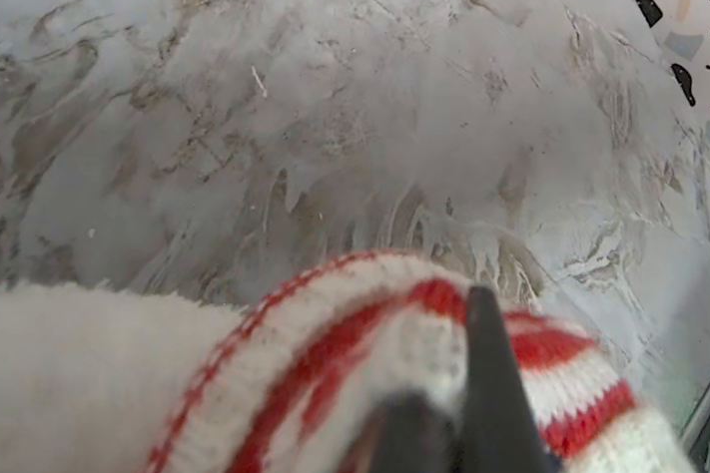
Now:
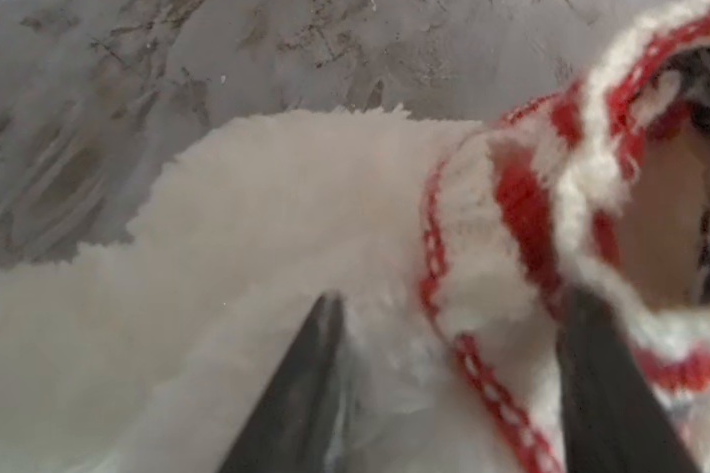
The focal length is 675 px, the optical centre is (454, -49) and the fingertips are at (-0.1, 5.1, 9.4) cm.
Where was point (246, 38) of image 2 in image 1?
[113, 179]
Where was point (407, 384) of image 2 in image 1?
out of view
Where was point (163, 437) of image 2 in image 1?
out of view
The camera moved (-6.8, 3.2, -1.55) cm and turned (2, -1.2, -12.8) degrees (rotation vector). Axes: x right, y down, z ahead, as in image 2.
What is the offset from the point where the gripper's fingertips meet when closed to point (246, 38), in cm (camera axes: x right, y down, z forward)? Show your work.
Same point in image 1: (113, 179)
Lens distortion: small
With the camera's turn undone = (113, 179) rotated by (-2, 1.2, 12.8) degrees = (83, 123)
Parallax in x = 83 - 246 = -163 px
Pixels from centre = 83 - 454 = -371 px
Depth = (focal length * move right - pixels from centre * move ahead) / parallax = (675 * (-6.8) - (-371) * (-1.55)) / (-163) = (-4590 - 575.05) / (-163) = -5165.05 / (-163) = 31.7 cm
Right of the camera: about -9.8 cm
Down from the camera: about 3.8 cm
From the fingertips = (right, down, depth) - fingertips = (-9.8, 3.8, 31.7) - (-0.1, 5.1, 9.4) = (-9.7, -1.3, 22.3) cm
Between the fingers? no
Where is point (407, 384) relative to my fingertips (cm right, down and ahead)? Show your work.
Same point in image 1: out of view, so can't triangulate
Depth: about 9.3 cm
Right of the camera: about -0.6 cm
Down from the camera: about 5.6 cm
From the fingertips = (right, down, depth) - fingertips = (-0.6, 5.6, 9.3) - (-0.1, 5.1, 9.4) = (-0.5, 0.5, -0.1) cm
Between the fingers? yes
